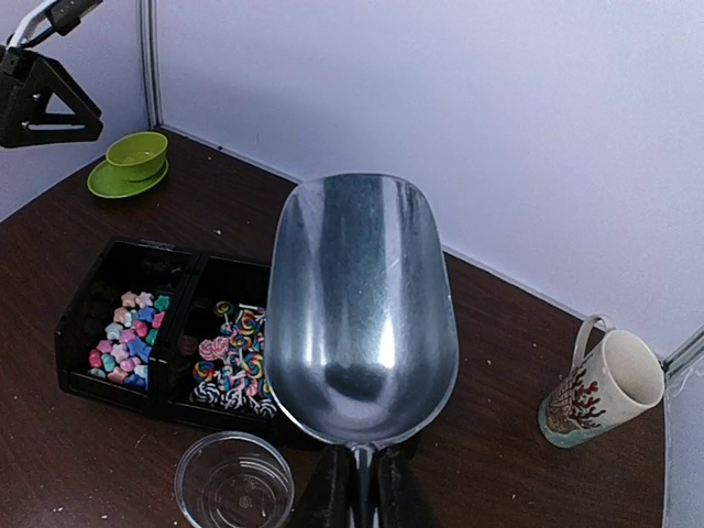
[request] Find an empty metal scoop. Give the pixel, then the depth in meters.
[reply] (363,303), 0.124 m
